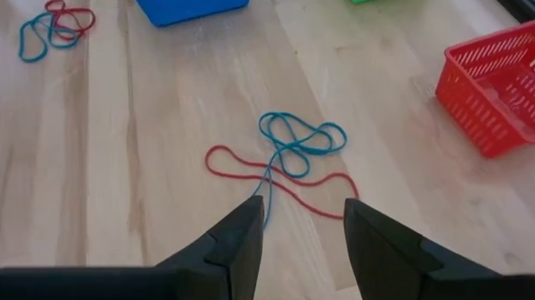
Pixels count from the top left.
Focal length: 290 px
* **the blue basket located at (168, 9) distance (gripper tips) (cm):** 34
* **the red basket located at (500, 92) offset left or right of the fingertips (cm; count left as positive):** -23
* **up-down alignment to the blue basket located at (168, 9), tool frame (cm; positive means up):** +10
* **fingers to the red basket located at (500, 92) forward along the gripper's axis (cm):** 23
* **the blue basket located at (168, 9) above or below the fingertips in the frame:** above
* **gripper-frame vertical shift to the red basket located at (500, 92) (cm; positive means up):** +1
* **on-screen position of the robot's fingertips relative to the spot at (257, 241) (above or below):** above
